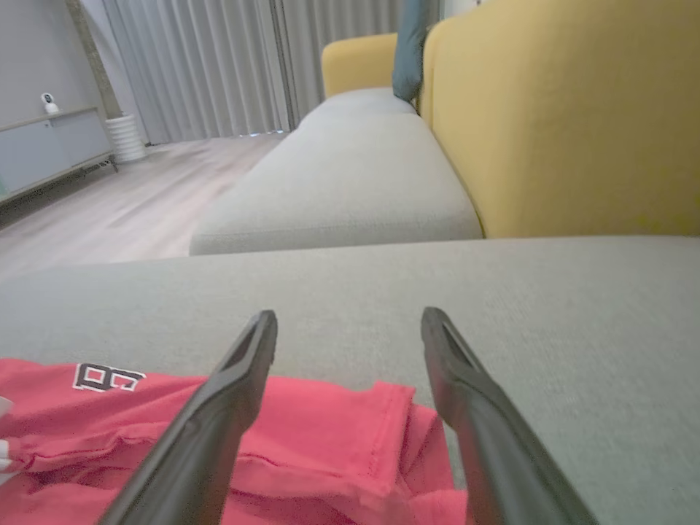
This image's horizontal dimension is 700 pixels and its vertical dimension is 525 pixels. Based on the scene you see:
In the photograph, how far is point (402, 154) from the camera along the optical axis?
3.001 ft

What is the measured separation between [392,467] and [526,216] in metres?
0.492

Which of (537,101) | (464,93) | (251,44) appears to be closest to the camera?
(537,101)

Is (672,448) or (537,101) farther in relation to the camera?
(537,101)

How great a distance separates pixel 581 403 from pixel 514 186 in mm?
405

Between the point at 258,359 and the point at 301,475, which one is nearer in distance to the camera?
the point at 258,359

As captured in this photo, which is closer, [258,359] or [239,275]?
[258,359]

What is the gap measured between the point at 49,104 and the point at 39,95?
10.3 centimetres

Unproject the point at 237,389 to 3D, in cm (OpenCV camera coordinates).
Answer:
(-2.5, 2.8, 7.7)

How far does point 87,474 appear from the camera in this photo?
0.203 meters

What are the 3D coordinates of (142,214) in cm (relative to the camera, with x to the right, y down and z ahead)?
(-109.1, -25.0, 188.3)

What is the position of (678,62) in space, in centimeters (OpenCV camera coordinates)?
(39.1, -23.9, 43.1)

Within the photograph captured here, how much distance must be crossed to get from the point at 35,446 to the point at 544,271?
441 mm

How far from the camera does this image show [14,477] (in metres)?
0.201

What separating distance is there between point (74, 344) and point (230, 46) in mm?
3834

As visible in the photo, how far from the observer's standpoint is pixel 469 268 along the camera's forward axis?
38.4 cm

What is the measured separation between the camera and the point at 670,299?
12.24 inches

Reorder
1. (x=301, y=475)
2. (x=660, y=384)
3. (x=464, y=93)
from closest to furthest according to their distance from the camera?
(x=301, y=475), (x=660, y=384), (x=464, y=93)

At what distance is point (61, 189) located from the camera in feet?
8.609

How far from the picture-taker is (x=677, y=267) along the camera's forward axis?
0.360m

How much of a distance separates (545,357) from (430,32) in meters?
1.751

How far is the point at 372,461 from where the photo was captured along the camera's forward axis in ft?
0.580

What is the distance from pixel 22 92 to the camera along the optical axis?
2484 mm
